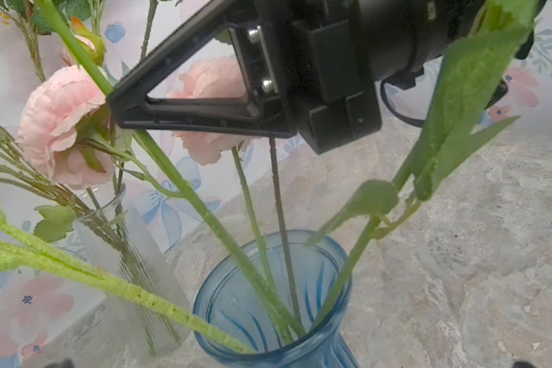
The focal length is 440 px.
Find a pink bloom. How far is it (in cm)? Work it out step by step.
Position in the image: (68, 96)
Opposite edges: (55, 72), (69, 187)
Size in the image = sqrt((69 - 55)^2 + (187 - 72)^2) = 116 px
Physical size ≈ 7.0 cm
Depth = focal length * physical size / size in the image = 440 * 7.0 / 116 = 26.6 cm
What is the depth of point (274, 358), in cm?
22.9
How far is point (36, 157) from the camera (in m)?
0.274
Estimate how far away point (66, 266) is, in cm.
21.0
